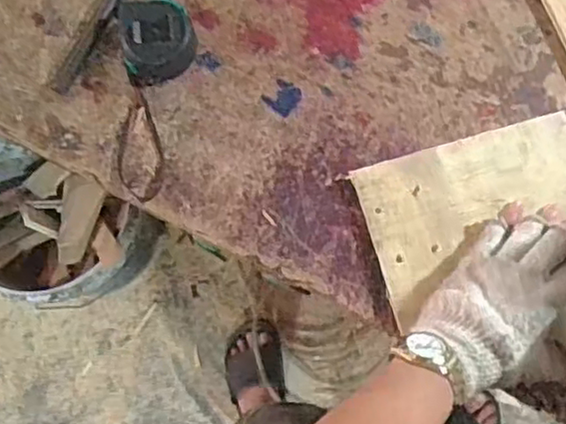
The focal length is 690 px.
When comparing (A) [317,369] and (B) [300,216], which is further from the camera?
(A) [317,369]

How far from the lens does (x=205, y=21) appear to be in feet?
1.96

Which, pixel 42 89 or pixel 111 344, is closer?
pixel 42 89

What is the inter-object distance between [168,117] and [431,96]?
0.734ft

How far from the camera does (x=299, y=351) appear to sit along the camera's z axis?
49.30 inches

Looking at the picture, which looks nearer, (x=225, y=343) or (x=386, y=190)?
(x=386, y=190)

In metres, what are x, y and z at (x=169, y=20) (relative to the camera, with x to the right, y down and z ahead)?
(-0.092, -0.155, 0.557)

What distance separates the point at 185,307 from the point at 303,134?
29.75 inches

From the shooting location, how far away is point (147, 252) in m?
1.27

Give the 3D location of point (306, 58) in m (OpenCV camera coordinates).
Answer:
(0.021, -0.132, 0.593)

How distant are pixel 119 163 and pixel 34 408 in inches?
32.23

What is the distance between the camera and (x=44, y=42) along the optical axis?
59.4cm

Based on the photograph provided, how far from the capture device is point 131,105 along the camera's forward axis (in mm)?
586

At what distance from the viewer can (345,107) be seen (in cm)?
58.4

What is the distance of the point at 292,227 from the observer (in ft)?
1.87

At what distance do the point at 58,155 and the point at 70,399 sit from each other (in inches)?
31.07

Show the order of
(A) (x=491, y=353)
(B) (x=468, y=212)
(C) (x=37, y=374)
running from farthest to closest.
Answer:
1. (C) (x=37, y=374)
2. (B) (x=468, y=212)
3. (A) (x=491, y=353)

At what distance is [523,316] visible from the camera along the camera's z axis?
1.599ft

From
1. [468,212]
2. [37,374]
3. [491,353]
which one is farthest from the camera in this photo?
[37,374]

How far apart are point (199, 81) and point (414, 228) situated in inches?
8.64

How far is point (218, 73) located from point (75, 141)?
0.13 metres

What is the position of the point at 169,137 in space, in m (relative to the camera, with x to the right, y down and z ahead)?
(-0.096, -0.063, 0.582)

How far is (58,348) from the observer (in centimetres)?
124.6
